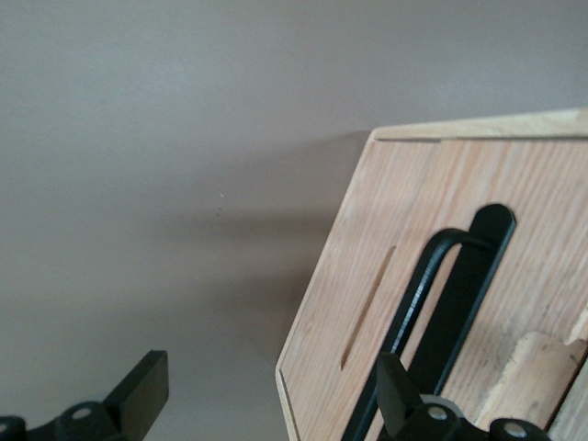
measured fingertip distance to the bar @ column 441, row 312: 10 cm.
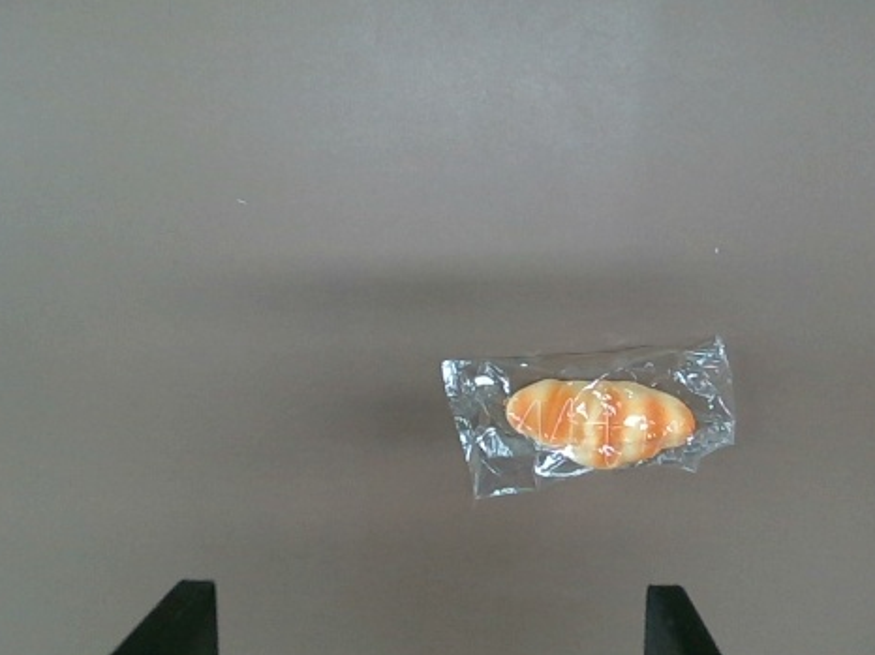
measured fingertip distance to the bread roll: 35 cm.
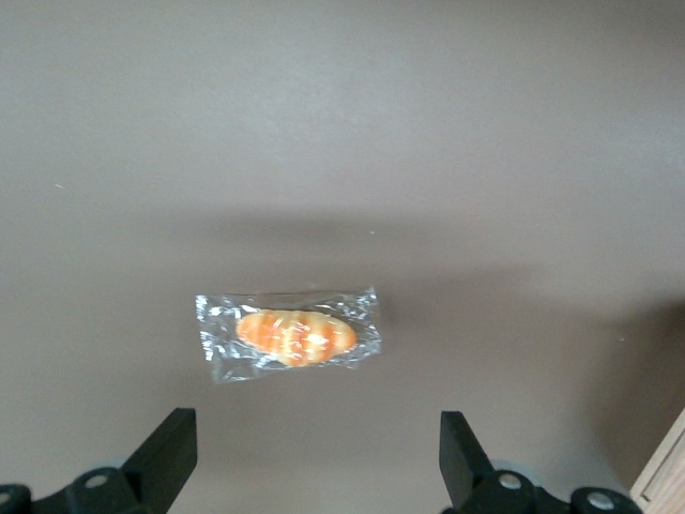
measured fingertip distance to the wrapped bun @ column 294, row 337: 29 cm.
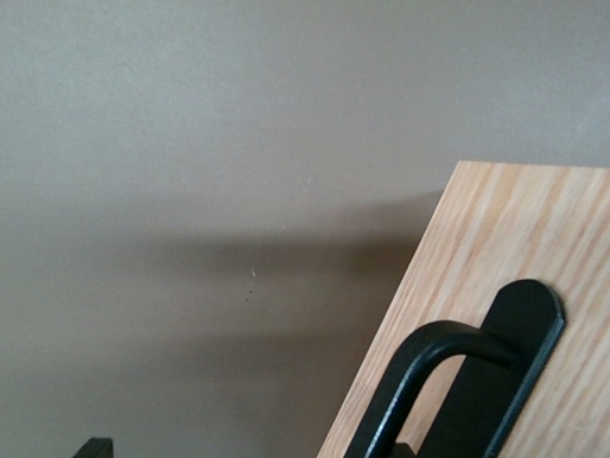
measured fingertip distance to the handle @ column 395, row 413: 6 cm.
